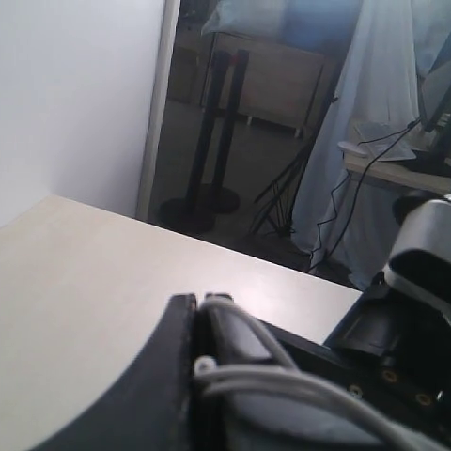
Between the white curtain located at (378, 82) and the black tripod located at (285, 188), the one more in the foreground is the white curtain.
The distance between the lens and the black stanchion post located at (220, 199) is 277.9 cm.
